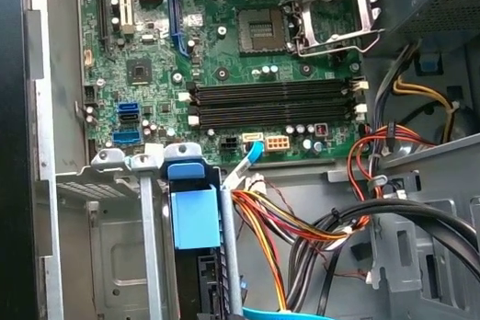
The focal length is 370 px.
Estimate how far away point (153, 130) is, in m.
0.308
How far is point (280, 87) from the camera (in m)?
0.319
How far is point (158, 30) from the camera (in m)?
0.325
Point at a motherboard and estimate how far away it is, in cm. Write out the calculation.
Position in the image: (191, 59)
Edge pixels: (84, 66), (360, 66)
Span in the image = 360 - 84 = 276 px
Physical span: about 24.6 cm
Depth = focal length * physical span / span in the image = 370 * 24.6 / 276 = 33.0 cm
